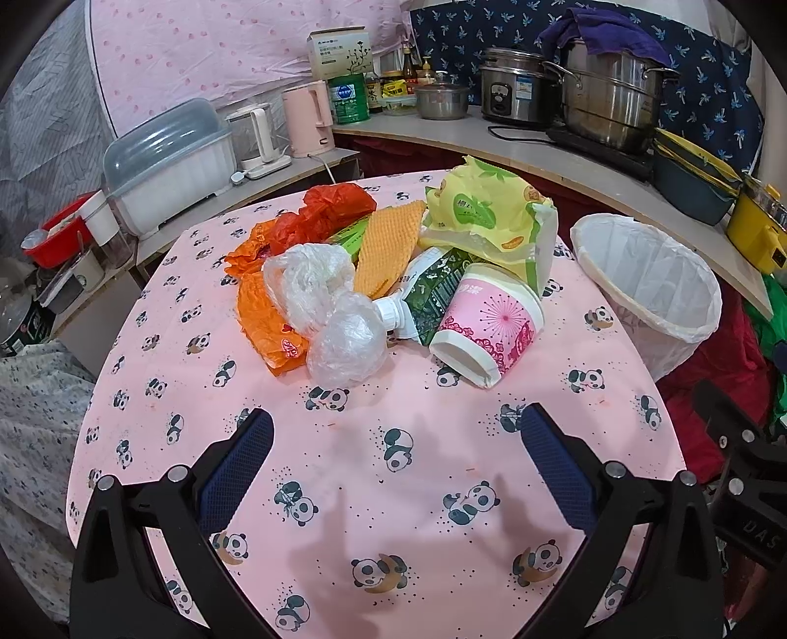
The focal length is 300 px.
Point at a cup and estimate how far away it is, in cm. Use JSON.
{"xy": [493, 318], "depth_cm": 22.9}
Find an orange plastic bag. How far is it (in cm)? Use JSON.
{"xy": [283, 349], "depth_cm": 22.8}
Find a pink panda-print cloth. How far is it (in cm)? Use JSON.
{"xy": [353, 536], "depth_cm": 16.1}
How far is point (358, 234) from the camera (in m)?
0.331
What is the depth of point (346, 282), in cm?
30.0
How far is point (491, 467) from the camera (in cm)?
18.4
